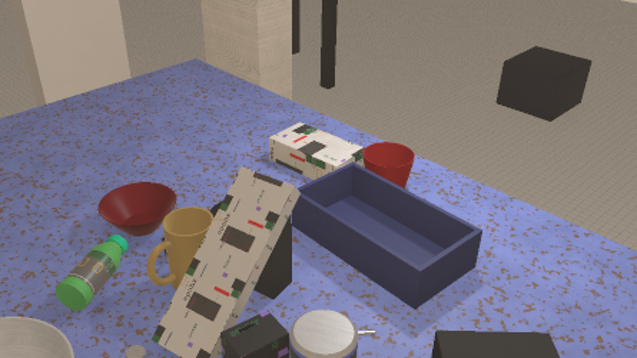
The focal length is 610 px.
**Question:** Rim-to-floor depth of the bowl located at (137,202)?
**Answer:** ~3.9 cm.

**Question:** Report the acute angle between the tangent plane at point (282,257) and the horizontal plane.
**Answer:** ~90°.

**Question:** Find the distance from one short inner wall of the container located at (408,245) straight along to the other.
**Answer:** ~22.8 cm.

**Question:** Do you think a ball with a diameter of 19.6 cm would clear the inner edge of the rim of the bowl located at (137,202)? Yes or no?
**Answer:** No.

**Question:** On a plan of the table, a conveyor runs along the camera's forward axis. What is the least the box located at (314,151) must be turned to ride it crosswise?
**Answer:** ~40°.

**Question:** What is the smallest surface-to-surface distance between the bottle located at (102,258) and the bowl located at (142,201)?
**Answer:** ~1.7 cm.

